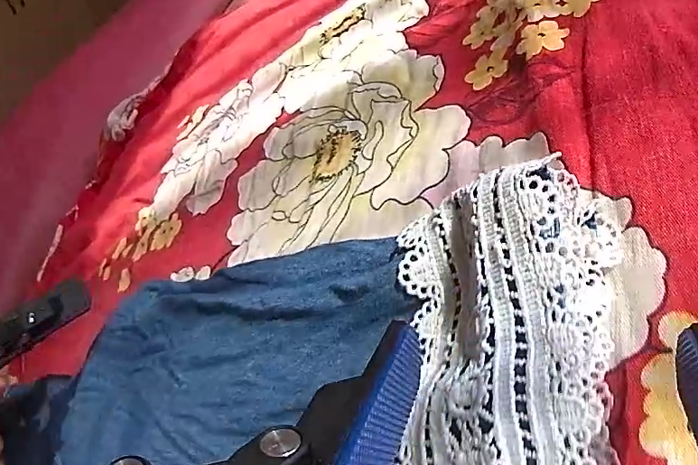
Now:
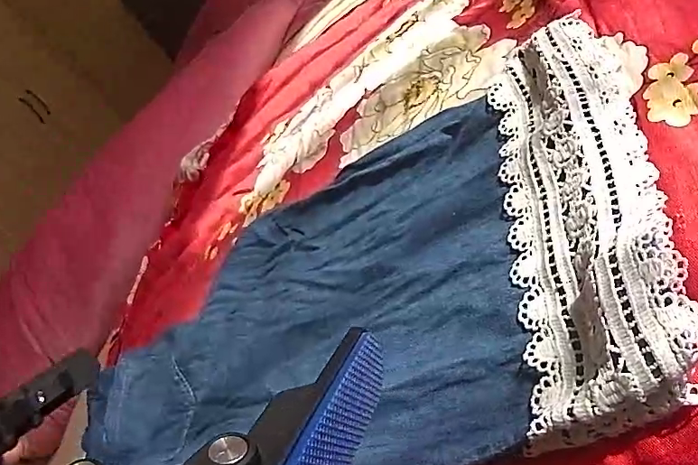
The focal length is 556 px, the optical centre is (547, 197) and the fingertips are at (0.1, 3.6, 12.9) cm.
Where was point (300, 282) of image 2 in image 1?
[156, 422]
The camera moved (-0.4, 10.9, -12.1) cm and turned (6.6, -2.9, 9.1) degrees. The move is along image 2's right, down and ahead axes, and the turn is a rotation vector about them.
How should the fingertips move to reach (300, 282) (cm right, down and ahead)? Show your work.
Same point in image 1: (156, 422)
Lens distortion: too large to triangulate
Depth by eye ≈ 31.7 cm
Right of the camera ≈ -15.3 cm
Down from the camera ≈ 5.2 cm
From the fingertips = (right, down, depth) - fingertips = (-15.3, 5.2, 31.7) - (0.1, 3.6, 12.9) = (-15.4, 1.6, 18.8) cm
Between the fingers? no
